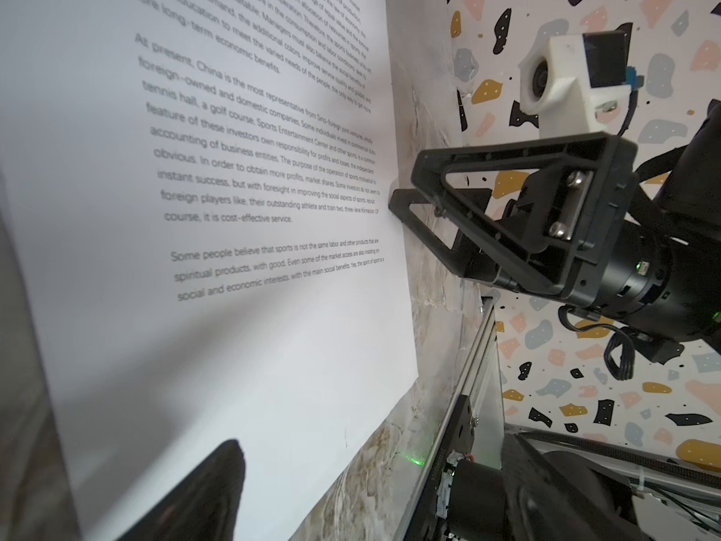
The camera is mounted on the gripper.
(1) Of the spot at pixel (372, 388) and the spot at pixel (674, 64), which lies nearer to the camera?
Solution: The spot at pixel (372, 388) is nearer.
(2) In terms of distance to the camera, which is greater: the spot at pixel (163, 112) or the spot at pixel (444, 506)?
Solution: That would be the spot at pixel (444, 506).
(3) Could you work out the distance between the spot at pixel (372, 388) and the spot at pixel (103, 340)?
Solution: Somewhere around 15.3 cm.
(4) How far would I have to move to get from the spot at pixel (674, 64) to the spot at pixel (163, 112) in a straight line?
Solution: 50.5 cm
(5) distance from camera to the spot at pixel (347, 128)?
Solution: Looks like 19.2 cm.
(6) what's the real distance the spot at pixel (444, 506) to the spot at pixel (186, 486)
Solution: It's about 28.9 cm.
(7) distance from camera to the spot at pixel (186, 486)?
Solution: Looks like 7.3 cm.
